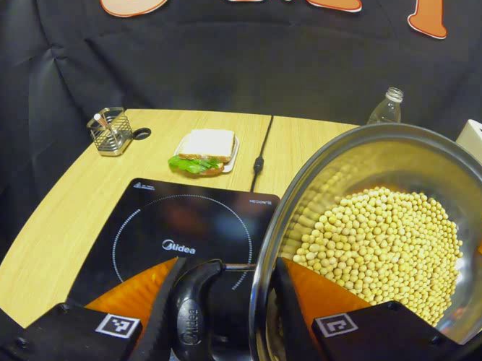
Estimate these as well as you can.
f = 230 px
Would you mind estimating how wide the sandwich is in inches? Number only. 4
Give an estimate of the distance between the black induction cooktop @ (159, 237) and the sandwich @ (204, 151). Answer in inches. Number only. 9
